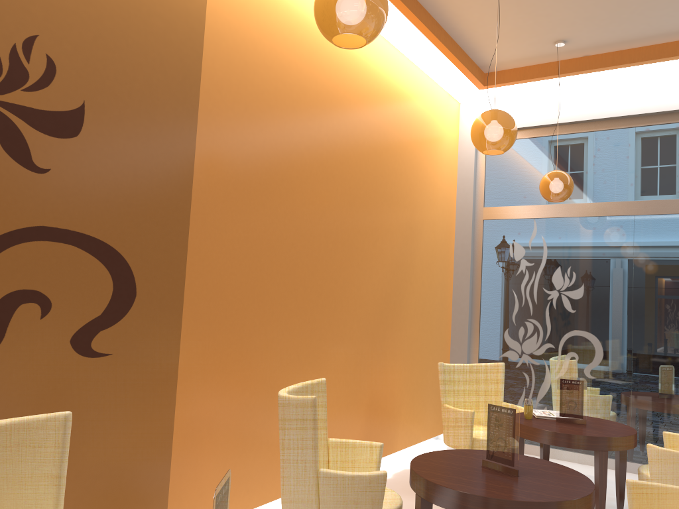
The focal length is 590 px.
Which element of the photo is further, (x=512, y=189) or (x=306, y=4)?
(x=512, y=189)

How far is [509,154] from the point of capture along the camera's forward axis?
21.6 feet

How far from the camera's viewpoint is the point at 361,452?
3.39 metres

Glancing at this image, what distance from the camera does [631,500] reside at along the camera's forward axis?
285 centimetres

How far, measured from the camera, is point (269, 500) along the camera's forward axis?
396 cm

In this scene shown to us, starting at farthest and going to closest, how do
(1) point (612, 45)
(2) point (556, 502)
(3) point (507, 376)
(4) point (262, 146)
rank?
(3) point (507, 376), (1) point (612, 45), (4) point (262, 146), (2) point (556, 502)

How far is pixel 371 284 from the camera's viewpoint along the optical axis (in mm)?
5131

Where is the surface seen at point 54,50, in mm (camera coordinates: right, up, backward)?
(-1295, 925, -2668)

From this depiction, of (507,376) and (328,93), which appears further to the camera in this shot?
(507,376)

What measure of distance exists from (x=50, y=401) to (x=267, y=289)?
1.58 meters

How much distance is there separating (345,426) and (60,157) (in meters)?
3.07

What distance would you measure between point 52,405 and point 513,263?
5.00 m

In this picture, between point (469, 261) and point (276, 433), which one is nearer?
point (276, 433)

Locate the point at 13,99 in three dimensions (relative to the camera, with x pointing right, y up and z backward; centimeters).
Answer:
(-139, 67, -252)

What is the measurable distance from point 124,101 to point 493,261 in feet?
15.2

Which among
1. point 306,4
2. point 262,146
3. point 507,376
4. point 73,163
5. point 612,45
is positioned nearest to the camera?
point 73,163

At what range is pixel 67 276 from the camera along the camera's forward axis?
2.73 m

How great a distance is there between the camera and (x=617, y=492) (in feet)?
14.3

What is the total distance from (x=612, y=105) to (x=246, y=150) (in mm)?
4119

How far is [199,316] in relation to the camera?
11.2 ft

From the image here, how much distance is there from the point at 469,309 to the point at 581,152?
2053 mm

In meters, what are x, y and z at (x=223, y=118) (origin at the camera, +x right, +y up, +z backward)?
(-0.71, 0.83, -3.58)

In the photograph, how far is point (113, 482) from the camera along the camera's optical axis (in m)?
2.94
